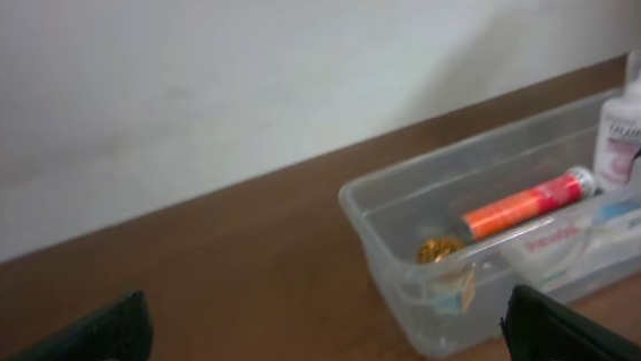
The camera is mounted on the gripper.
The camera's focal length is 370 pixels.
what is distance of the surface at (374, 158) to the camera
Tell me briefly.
The surface at (374, 158) sits 579 mm from the camera.
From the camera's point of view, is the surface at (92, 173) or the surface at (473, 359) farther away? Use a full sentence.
Comparing the surface at (92, 173) and the surface at (473, 359), the more distant object is the surface at (92, 173).
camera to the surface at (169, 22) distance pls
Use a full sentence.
From the viewpoint of this photo, the surface at (169, 22) is 513 mm away.
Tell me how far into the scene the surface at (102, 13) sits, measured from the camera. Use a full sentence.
From the lens, the surface at (102, 13) is about 491 mm away.
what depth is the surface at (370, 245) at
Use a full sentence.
The camera sees the surface at (370, 245) at a depth of 262 mm.
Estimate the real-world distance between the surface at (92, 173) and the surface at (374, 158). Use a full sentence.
Between the surface at (92, 173) and the surface at (374, 158), the distance is 431 mm.
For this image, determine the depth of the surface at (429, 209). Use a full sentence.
In this image, the depth of the surface at (429, 209) is roughly 354 mm.
